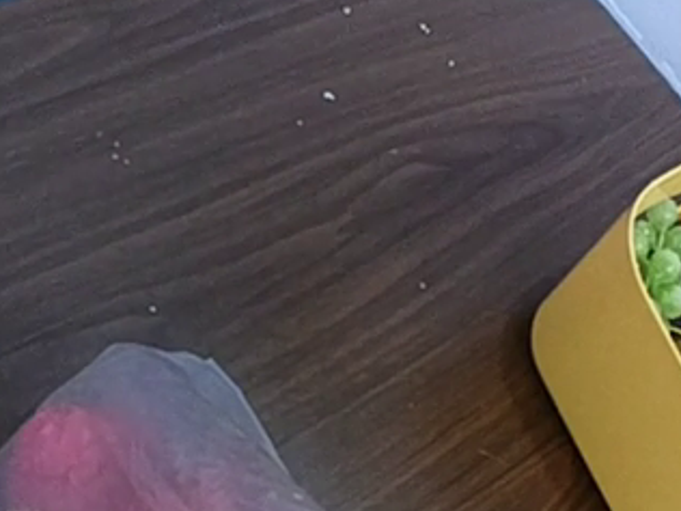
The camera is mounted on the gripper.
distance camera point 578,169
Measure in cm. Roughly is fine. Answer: ~49 centimetres.
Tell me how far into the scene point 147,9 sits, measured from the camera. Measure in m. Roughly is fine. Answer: ~0.44 metres.
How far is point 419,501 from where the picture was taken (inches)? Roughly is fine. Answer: ~14 inches.
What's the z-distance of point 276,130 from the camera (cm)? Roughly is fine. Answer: ~42 centimetres.
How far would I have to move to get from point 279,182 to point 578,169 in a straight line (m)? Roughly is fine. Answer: ~0.22 metres.
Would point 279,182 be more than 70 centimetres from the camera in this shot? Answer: No.
